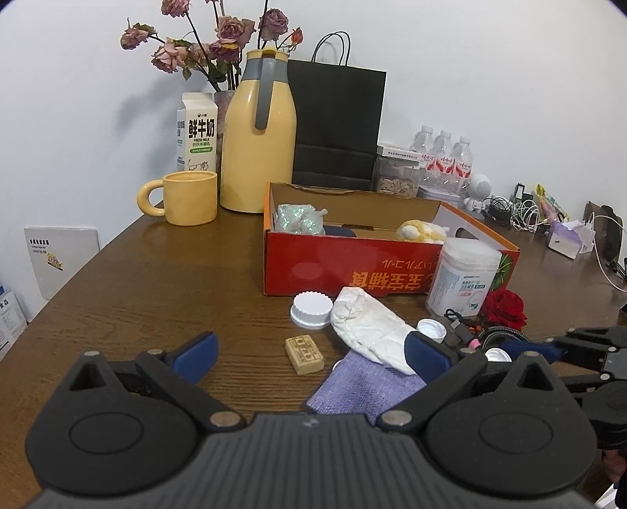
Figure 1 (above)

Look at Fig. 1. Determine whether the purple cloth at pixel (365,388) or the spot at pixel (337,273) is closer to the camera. the purple cloth at pixel (365,388)
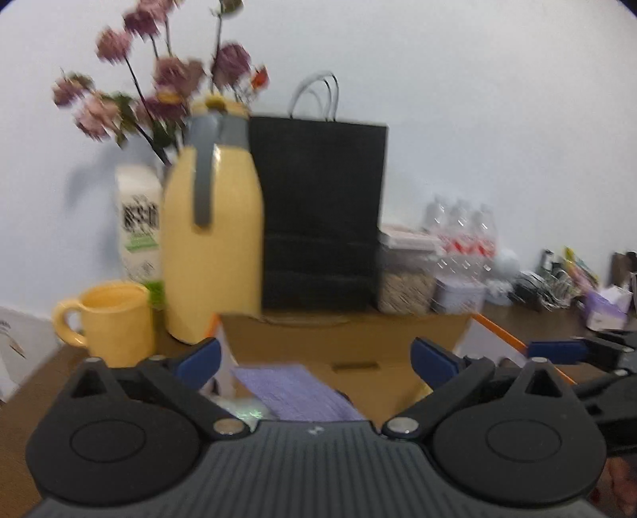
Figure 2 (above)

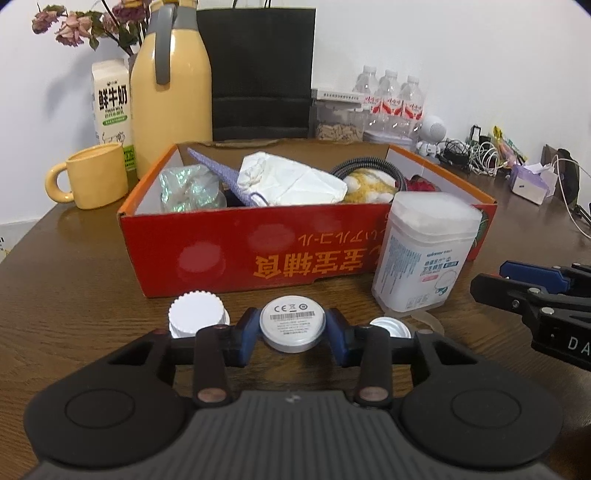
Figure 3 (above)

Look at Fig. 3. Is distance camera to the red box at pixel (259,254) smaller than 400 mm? yes
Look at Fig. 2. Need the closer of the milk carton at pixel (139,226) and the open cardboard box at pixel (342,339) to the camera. the open cardboard box
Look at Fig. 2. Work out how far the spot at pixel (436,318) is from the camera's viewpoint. 346 mm
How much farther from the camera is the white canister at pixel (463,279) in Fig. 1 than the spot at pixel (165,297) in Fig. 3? 68 mm
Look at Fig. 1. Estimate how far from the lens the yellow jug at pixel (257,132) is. 458 mm
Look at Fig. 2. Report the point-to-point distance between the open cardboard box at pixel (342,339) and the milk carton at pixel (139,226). 337 mm
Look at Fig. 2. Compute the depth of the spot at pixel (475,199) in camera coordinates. 610 mm
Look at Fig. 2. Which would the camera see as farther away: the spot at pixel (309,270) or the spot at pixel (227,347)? the spot at pixel (309,270)
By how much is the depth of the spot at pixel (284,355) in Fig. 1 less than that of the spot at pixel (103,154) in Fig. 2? 275 mm
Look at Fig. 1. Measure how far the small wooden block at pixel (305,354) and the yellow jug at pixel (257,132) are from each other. 389 mm
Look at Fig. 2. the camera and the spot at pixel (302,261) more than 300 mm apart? yes
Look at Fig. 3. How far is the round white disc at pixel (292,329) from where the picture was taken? 146 mm
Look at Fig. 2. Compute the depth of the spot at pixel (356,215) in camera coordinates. 479 mm
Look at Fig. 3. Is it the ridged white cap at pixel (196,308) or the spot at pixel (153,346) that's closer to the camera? the spot at pixel (153,346)
